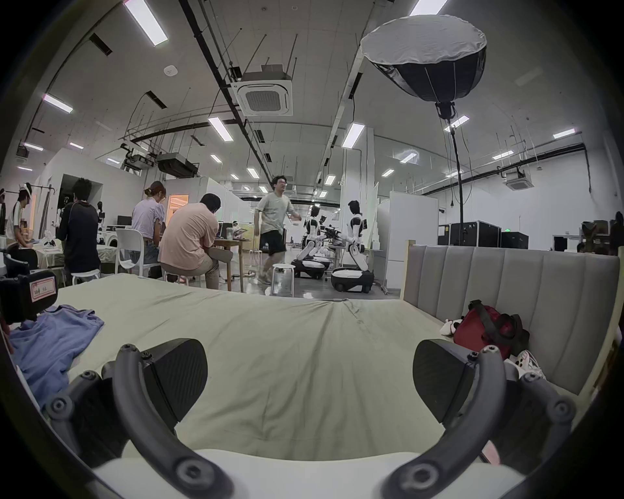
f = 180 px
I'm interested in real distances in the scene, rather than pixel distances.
direct distance the spot at pixel column 343, row 200–the spot at pixel column 444, row 304: 18.4 feet.
z offset the spot at pixel column 445, row 202 from the spot at pixel column 444, row 304: 18.4 feet.
the spot at pixel column 368, row 375 or the spot at pixel column 322, row 267 farther away: The spot at pixel column 322, row 267.
estimated 3D distance, the spot at pixel column 322, row 267 to the spot at pixel column 368, row 375: 11.1 feet.
